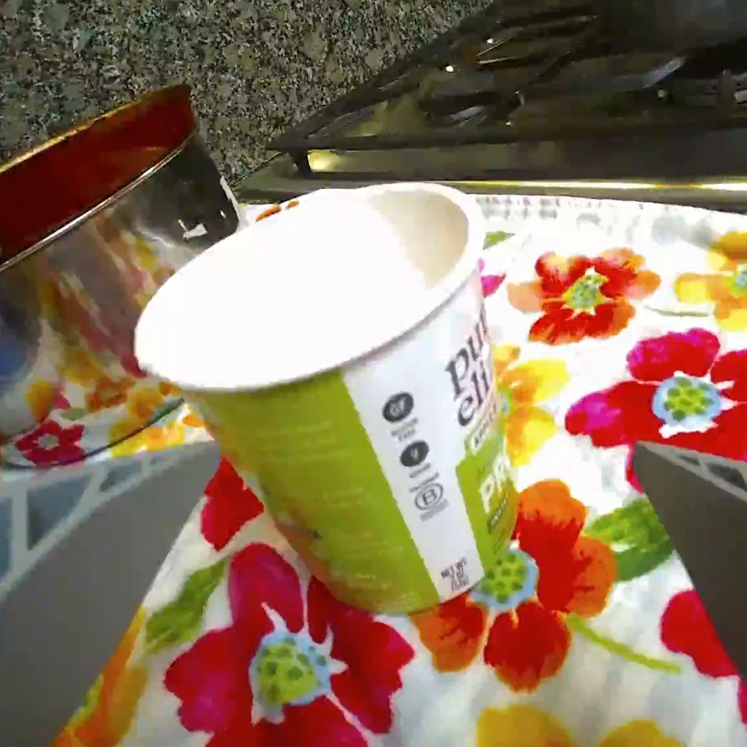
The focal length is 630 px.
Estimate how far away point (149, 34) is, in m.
0.541
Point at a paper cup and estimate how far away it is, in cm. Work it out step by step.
Position in the image: (380, 288)
Edges: (299, 206), (347, 602)
Size in pixels = √((347 - 299)² + (602 - 206)²) = 399 px
Real size ≈ 11.1 cm
Distance = focal length · real size / size in pixels = 630 · 11.1 / 399 = 17.5 cm
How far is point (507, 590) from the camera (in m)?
0.165
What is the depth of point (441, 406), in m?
0.134
